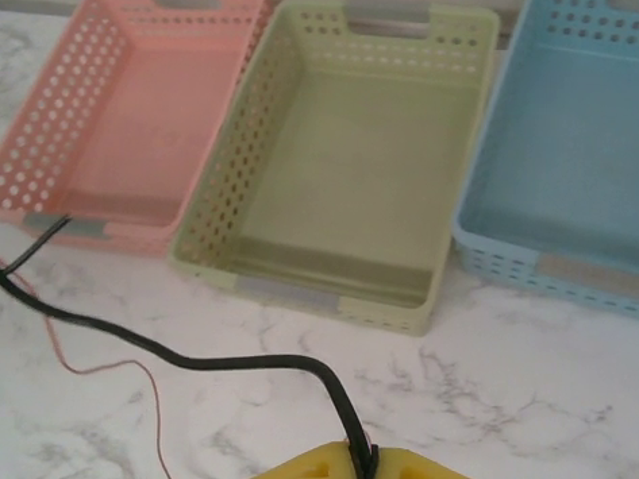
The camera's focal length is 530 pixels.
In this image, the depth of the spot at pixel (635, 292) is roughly 32.6 centimeters.
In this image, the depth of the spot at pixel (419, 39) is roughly 50.7 centimeters.
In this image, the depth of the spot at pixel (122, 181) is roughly 57.1 centimeters.
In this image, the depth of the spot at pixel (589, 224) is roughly 43.4 centimeters.
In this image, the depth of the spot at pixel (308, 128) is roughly 54.9 centimeters.
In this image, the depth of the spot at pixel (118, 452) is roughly 44.0 centimeters.
